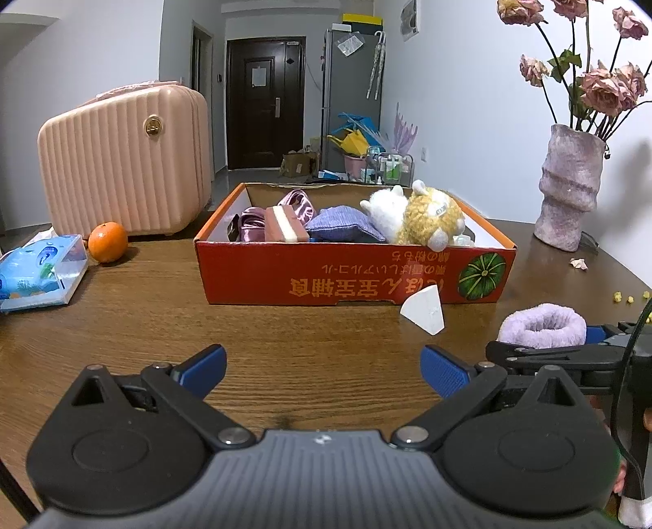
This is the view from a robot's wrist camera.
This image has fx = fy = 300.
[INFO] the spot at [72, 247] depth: 30 centimeters.
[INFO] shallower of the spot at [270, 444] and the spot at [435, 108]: The spot at [270, 444].
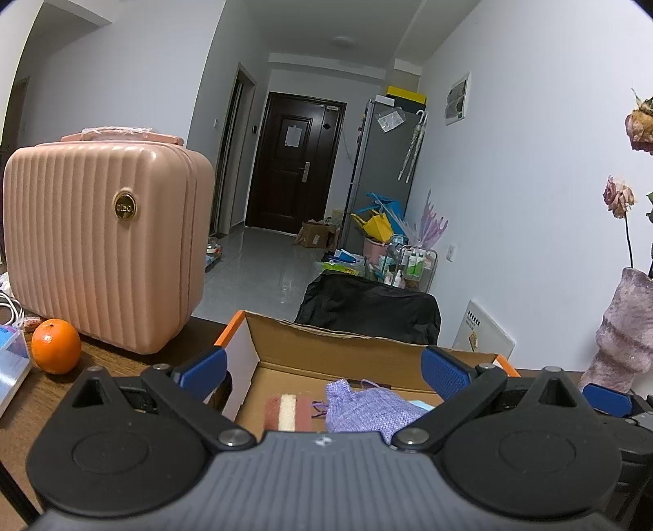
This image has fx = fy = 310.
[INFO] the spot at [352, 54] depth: 329 centimeters.
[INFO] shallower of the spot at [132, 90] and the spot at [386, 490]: The spot at [386, 490].
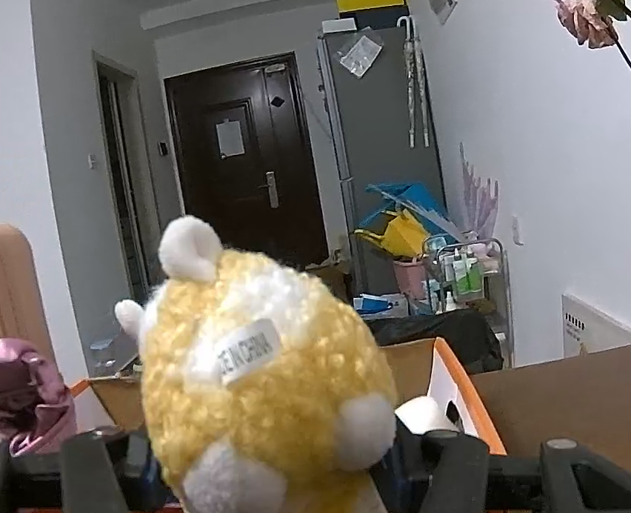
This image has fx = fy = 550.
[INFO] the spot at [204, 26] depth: 457 centimeters.
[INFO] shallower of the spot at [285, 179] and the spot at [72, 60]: The spot at [72, 60].
